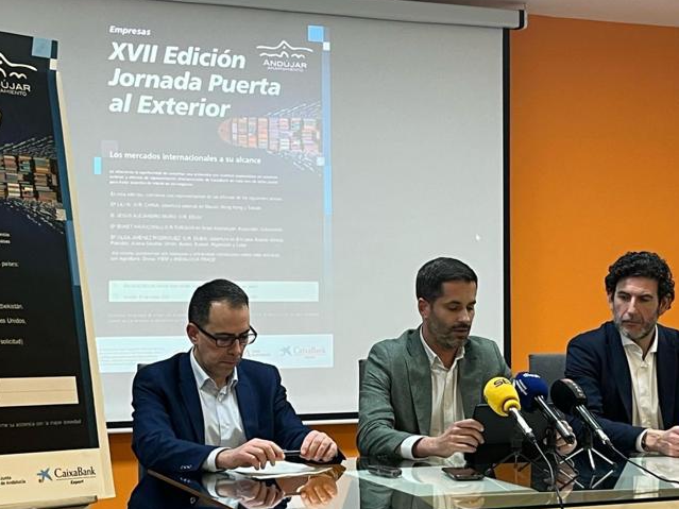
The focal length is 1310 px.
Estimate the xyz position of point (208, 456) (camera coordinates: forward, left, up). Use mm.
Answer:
(3414, 339, -524)

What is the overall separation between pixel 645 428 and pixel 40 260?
1874 mm

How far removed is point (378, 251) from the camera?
5.75m

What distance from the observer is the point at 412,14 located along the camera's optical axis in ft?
18.8

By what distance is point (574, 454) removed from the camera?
344 cm

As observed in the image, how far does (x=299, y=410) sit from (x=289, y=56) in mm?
1509

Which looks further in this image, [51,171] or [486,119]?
[486,119]

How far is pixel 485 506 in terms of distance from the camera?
2.74 m

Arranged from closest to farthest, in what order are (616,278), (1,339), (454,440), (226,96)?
1. (1,339)
2. (454,440)
3. (616,278)
4. (226,96)

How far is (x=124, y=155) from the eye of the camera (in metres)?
5.30

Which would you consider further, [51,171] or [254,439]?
[254,439]

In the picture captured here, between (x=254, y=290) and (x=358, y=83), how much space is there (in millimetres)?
1017

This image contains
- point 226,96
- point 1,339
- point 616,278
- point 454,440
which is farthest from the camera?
point 226,96

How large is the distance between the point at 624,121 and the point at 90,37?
2634mm

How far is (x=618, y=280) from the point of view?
4.10m

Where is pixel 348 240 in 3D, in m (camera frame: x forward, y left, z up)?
(5.69, -0.04, 0.06)

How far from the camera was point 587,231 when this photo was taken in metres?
6.30

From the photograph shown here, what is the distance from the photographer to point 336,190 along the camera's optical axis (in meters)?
5.68

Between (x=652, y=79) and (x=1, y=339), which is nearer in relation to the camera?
(x=1, y=339)

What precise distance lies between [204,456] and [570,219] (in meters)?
3.27

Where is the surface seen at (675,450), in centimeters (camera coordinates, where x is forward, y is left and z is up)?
(357, -91, -53)

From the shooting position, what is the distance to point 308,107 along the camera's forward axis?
563cm

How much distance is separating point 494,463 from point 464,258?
8.54ft
